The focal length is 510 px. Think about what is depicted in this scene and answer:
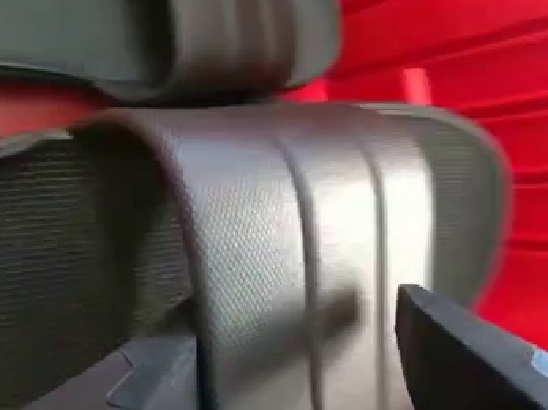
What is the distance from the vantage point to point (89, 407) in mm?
57

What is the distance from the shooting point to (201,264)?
87 mm

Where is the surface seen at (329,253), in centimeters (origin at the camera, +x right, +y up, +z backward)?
(1.1, -1.0, -10.4)

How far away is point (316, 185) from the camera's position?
0.103 m

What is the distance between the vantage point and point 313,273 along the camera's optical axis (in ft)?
0.333

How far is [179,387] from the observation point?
0.227 feet

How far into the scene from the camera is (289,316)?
0.098 metres

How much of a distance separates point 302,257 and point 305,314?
0.037ft

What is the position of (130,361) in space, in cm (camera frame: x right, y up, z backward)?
(-2.0, -2.1, -6.9)

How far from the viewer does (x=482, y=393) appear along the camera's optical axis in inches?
2.79

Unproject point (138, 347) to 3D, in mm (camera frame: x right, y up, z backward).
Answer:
(-20, -21, -74)

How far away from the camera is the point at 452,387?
3.14 inches

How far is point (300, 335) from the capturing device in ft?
0.328
